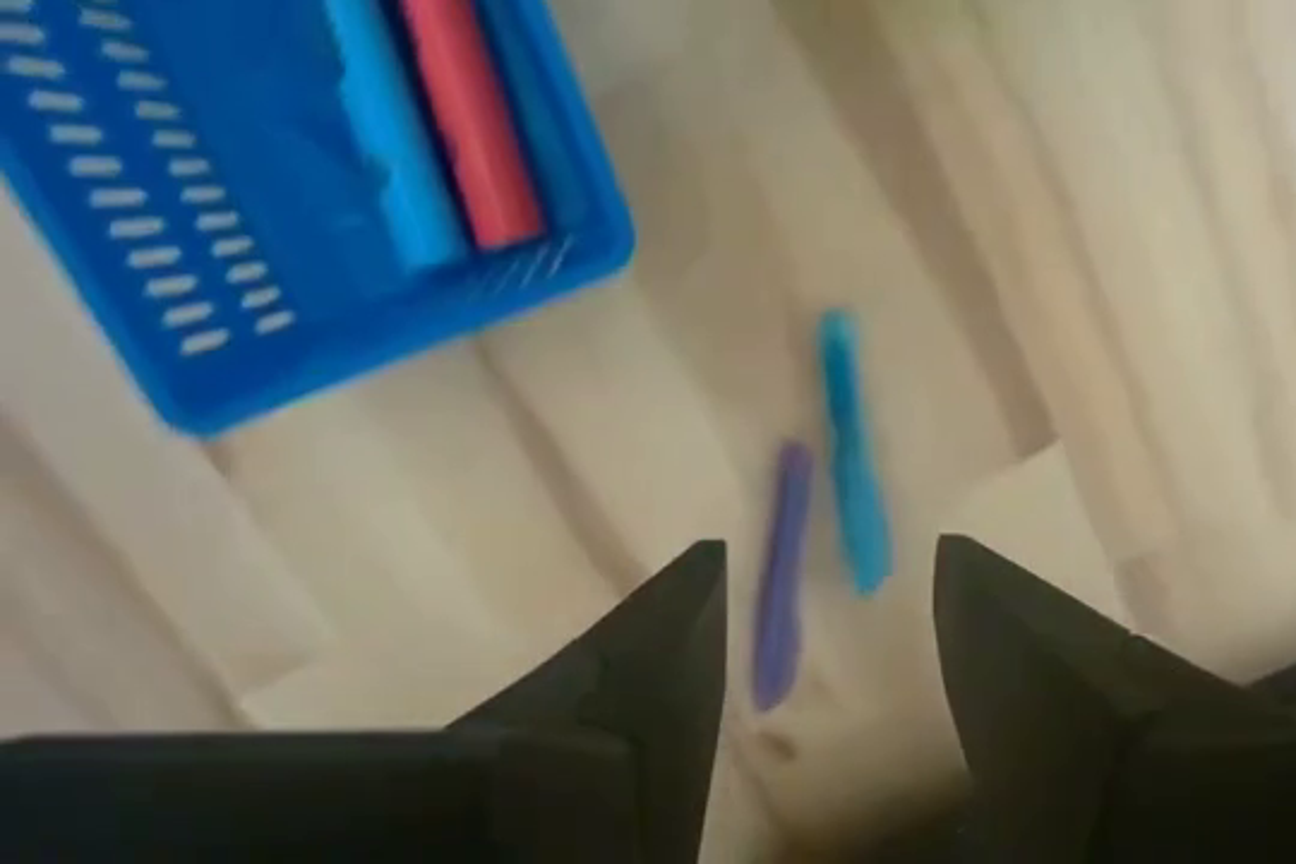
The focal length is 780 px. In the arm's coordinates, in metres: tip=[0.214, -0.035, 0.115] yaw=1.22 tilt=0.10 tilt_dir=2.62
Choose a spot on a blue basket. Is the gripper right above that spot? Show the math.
Blue basket: pixel (217, 286)
Where the gripper would land: (788, 386)
Offset right in the picture: about -0.146 m
Offset up in the picture: about 0.032 m
Picture right, in the arm's axes = (cos(yaw), sin(yaw)) = (cos(1.22), sin(1.22)) = (0.344, 0.939)
Picture up, in the arm's axes = (-sin(yaw), cos(yaw)) = (-0.939, 0.344)
Move = offset right * picture right + offset up * picture up = -0.146 * (0.344, 0.939) + 0.032 * (-0.939, 0.344) = (-0.080, -0.126) m
Target = tip + move = (0.214, -0.035) + (-0.080, -0.126) = (0.134, -0.161) m
Distance to move = sqrt((-0.080)^2 + (-0.126)^2) = 0.149 m
Lined up (within 0.02 m)? 0.149 >= 0.02, so no
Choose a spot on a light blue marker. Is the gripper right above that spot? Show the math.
Light blue marker: pixel (846, 457)
Where the gripper would land: (788, 386)
Offset right in the picture: about 0.018 m
Offset up in the picture: about -0.022 m
Picture right, in the arm's axes = (cos(yaw), sin(yaw)) = (cos(1.22), sin(1.22)) = (0.344, 0.939)
Picture up, in the arm's axes = (-sin(yaw), cos(yaw)) = (-0.939, 0.344)
Move = offset right * picture right + offset up * picture up = 0.018 * (0.344, 0.939) + (-0.022) * (-0.939, 0.344) = (0.027, 0.009) m
Target = tip + move = (0.214, -0.035) + (0.027, 0.009) = (0.241, -0.026) m
Distance to move = sqrt(0.027^2 + 0.009^2) = 0.028 m
Lined up (within 0.02 m)? 0.028 >= 0.02, so no
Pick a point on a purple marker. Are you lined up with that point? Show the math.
Purple marker: pixel (781, 577)
Where the gripper would land: (788, 386)
Offset right in the picture: about -0.002 m
Offset up in the picture: about -0.062 m
Picture right, in the arm's axes = (cos(yaw), sin(yaw)) = (cos(1.22), sin(1.22)) = (0.344, 0.939)
Picture up, in the arm's axes = (-sin(yaw), cos(yaw)) = (-0.939, 0.344)
Move = offset right * picture right + offset up * picture up = -0.002 * (0.344, 0.939) + (-0.062) * (-0.939, 0.344) = (0.058, -0.023) m
Target = tip + move = (0.214, -0.035) + (0.058, -0.023) = (0.272, -0.058) m
Distance to move = sqrt(0.058^2 + (-0.023)^2) = 0.062 m
Lined up (within 0.02 m)? 0.062 >= 0.02, so no
